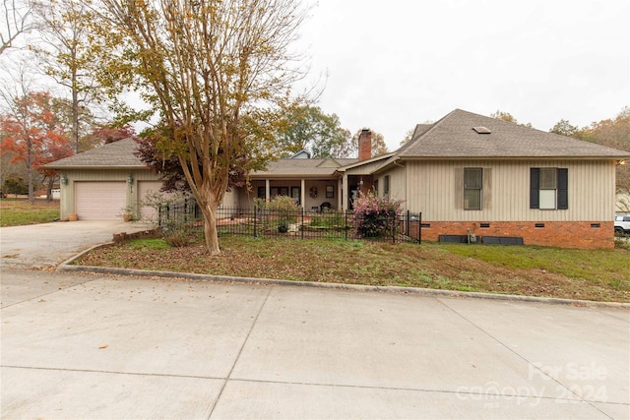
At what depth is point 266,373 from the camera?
2863 mm

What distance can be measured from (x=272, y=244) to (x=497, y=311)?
20.9 ft

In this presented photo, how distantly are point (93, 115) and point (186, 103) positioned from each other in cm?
2272

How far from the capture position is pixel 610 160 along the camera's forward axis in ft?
36.5

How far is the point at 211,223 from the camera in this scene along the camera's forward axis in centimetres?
791

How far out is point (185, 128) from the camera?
7.14 metres

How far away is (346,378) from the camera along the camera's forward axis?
2834 mm

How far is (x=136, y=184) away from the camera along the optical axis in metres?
15.4

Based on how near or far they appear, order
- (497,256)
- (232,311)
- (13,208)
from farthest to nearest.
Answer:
(13,208) → (497,256) → (232,311)

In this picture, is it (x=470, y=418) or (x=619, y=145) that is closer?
(x=470, y=418)

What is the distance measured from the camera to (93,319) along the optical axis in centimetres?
396

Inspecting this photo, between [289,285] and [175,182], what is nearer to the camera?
[289,285]

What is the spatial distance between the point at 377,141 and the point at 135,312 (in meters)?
44.0

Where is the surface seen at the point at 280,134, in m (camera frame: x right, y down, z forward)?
(-0.97, -2.11, 8.38)

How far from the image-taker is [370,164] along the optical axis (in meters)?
16.3

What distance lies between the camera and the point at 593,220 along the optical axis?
11.2 metres

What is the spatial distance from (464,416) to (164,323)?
351 centimetres

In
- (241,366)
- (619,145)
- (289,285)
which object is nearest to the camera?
(241,366)

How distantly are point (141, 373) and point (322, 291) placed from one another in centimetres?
346

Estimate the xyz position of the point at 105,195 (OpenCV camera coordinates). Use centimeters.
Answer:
(-1076, -76, 1552)

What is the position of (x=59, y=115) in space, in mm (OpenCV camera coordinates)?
(-24382, -9020, 28781)

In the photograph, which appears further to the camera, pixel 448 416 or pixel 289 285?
pixel 289 285

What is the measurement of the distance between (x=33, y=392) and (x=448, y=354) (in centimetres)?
390
